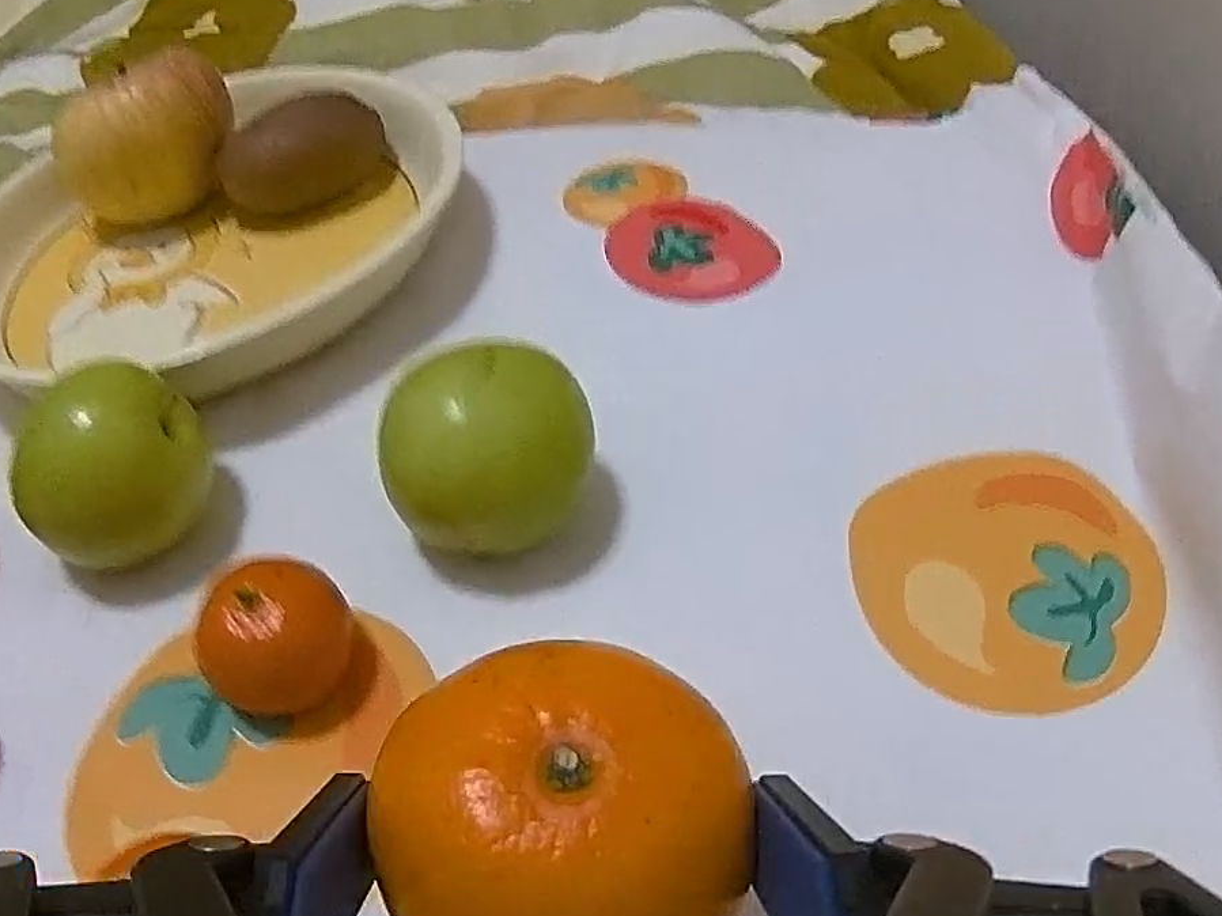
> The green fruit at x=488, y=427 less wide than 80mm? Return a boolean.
True
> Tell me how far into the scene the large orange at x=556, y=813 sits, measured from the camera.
That's 11.7cm.
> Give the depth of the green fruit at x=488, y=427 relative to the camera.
About 22.6cm.
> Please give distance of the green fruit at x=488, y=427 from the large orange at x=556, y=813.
~12.5cm
